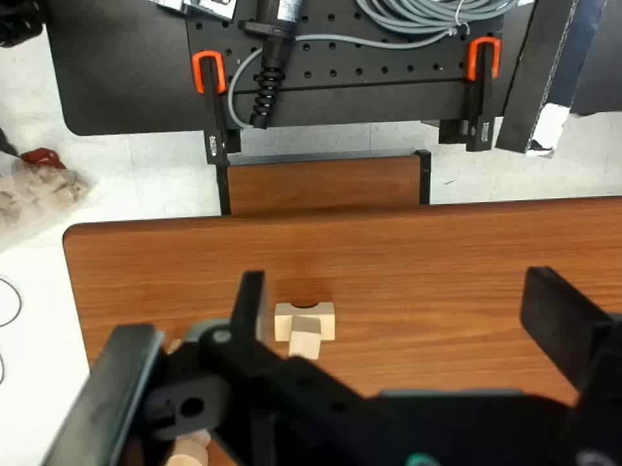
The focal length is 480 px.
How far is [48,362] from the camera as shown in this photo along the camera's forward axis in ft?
4.635

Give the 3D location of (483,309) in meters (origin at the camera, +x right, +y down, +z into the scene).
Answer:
(0.185, 0.082, 0.508)

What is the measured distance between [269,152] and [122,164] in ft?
1.230

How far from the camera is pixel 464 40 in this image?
454mm

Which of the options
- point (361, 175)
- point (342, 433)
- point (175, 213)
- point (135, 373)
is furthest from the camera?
point (175, 213)

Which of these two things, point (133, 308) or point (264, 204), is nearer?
point (133, 308)

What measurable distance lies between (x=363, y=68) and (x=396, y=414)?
1.393 feet

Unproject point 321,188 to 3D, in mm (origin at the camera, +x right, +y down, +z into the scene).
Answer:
(26, -108, 1143)

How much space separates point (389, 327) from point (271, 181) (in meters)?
0.688

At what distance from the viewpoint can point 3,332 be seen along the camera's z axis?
4.519ft

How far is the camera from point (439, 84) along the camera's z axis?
469mm

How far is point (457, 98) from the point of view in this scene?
18.64 inches

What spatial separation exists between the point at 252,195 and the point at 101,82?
2.232 ft

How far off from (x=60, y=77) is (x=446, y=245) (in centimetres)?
42.0

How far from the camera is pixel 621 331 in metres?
0.117

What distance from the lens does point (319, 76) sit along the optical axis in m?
0.464

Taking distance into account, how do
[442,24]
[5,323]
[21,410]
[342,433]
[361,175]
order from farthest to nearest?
[21,410]
[5,323]
[361,175]
[442,24]
[342,433]

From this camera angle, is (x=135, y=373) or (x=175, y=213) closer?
(x=135, y=373)

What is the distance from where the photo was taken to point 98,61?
18.35 inches

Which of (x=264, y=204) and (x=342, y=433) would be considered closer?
(x=342, y=433)

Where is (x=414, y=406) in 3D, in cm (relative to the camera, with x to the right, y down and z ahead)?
(2.0, 3.4, 9.3)

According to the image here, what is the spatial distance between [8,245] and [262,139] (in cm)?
61.0

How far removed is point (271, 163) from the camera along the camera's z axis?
1.135 meters
